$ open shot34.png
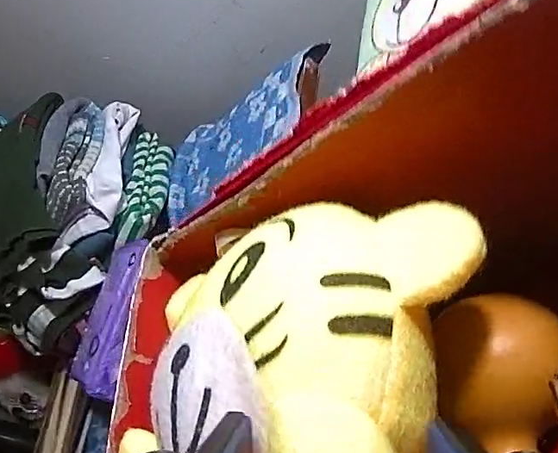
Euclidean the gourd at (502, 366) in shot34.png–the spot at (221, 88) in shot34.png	66.5 cm
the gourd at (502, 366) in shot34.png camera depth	19.3 cm
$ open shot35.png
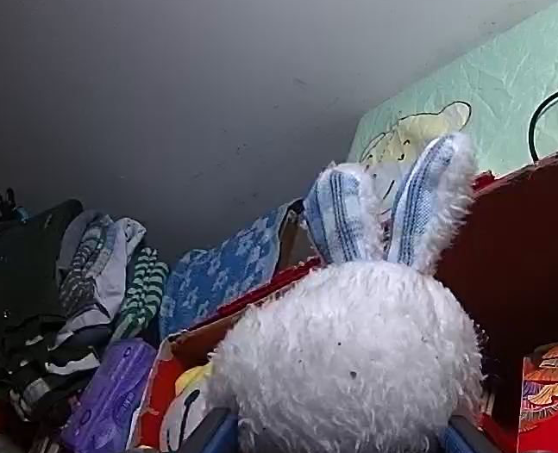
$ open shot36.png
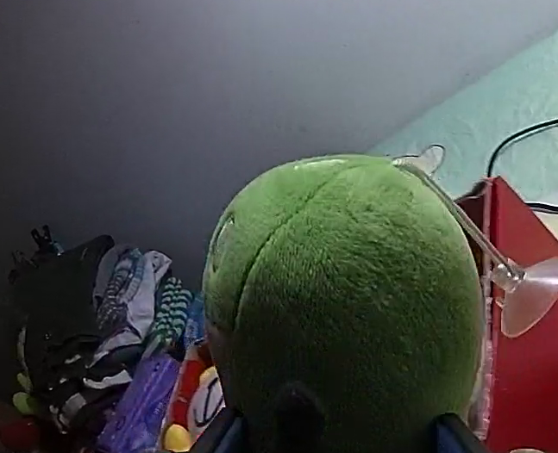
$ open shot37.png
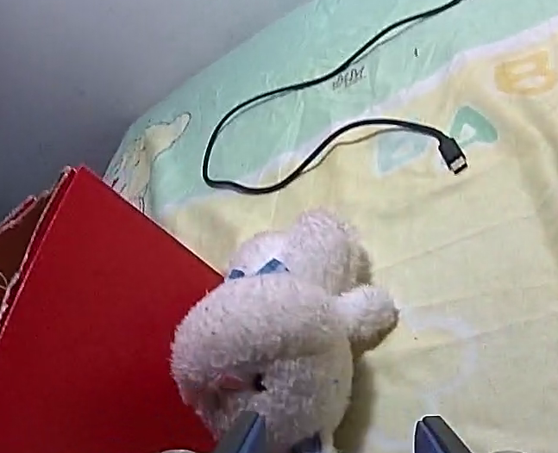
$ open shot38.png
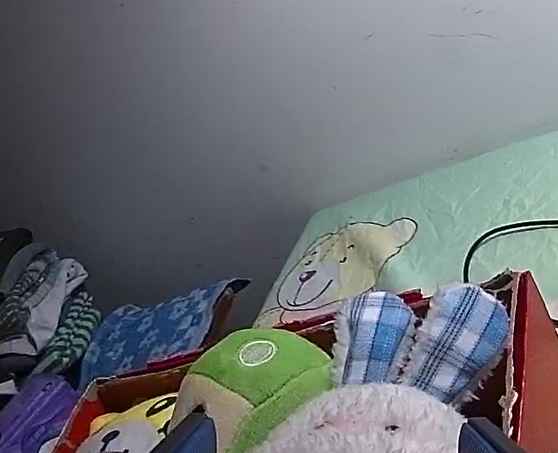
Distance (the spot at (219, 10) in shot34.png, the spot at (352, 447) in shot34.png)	62.5 cm
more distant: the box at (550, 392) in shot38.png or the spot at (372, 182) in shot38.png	The spot at (372, 182) in shot38.png
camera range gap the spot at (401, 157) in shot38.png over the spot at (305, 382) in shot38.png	45.8 cm
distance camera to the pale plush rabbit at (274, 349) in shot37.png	24.1 cm
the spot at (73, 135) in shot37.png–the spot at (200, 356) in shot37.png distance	68.8 cm
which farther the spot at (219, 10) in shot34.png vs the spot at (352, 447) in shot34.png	The spot at (219, 10) in shot34.png
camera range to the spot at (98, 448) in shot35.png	66.8 cm
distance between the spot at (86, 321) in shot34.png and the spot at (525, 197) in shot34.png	58.5 cm
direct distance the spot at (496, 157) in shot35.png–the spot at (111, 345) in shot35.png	54.2 cm
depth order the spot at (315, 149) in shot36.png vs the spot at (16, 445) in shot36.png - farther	The spot at (16, 445) in shot36.png
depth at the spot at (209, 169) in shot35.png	87.9 cm
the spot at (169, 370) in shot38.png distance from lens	37.6 cm
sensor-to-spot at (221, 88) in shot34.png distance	80.4 cm
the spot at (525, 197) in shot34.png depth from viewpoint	19.2 cm
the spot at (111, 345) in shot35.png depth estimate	80.2 cm
